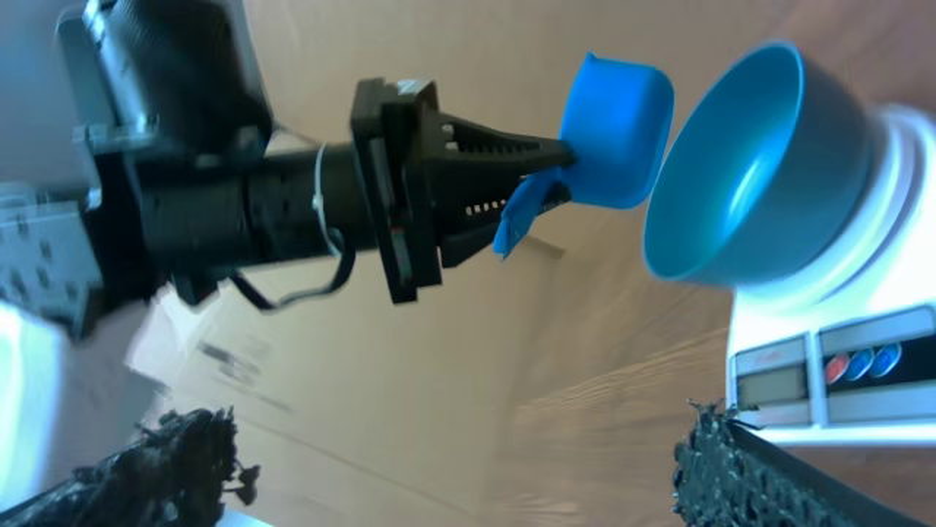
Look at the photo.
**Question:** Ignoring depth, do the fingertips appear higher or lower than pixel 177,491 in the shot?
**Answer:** higher

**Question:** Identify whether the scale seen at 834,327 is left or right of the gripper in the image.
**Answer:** right

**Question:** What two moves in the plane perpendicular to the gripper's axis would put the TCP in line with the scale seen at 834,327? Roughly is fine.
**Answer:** right by 21 centimeters and down by 7 centimeters

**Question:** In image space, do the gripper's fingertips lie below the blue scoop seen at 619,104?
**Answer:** yes

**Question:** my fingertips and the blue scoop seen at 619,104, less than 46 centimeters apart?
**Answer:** yes

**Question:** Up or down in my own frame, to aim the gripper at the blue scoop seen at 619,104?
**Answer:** up

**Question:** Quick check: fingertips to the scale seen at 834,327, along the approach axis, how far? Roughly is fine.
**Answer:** 16 centimeters

